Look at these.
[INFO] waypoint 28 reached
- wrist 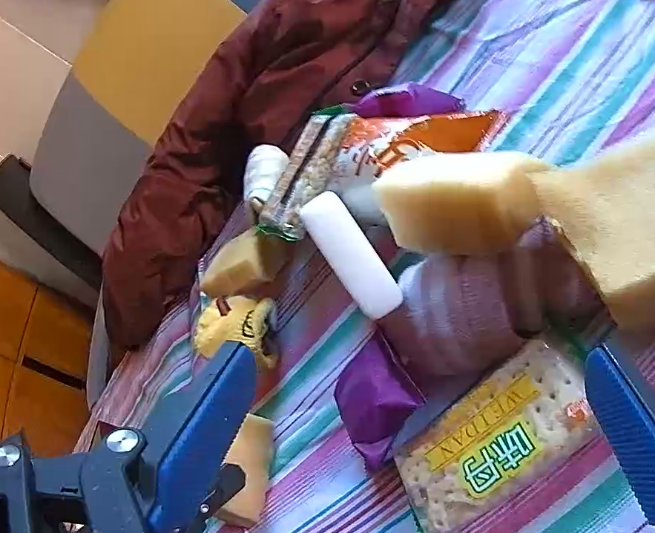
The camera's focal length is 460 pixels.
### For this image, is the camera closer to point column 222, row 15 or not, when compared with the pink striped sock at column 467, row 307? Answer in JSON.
{"answer": false}

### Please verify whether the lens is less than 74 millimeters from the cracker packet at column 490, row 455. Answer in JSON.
{"answer": false}

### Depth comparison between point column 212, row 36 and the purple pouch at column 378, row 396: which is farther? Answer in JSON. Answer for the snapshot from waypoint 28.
{"answer": "point column 212, row 36"}

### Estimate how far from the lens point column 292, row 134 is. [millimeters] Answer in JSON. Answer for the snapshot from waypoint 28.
{"answer_mm": 404}

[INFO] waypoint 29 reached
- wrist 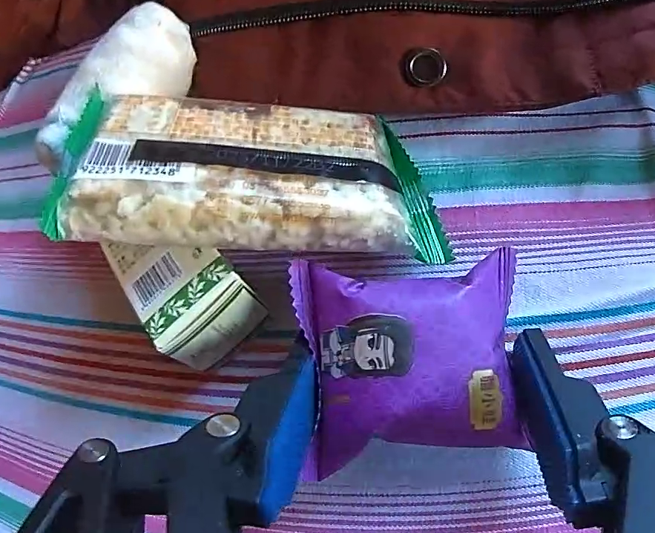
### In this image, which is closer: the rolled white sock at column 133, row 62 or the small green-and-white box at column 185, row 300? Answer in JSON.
{"answer": "small green-and-white box"}

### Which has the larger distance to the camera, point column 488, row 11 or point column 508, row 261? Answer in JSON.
{"answer": "point column 488, row 11"}

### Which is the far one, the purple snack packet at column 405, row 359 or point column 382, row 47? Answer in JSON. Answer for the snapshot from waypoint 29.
{"answer": "point column 382, row 47"}

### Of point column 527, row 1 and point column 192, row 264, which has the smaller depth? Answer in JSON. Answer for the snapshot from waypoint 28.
{"answer": "point column 527, row 1"}

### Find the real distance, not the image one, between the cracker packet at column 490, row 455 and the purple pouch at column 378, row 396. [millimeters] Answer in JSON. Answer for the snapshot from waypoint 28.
{"answer_mm": 59}

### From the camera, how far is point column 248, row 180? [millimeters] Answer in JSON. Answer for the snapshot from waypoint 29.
{"answer_mm": 112}

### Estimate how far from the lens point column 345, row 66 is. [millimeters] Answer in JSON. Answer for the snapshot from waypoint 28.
{"answer_mm": 383}

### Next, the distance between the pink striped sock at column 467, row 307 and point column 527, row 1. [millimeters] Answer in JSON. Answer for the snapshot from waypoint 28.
{"answer_mm": 254}

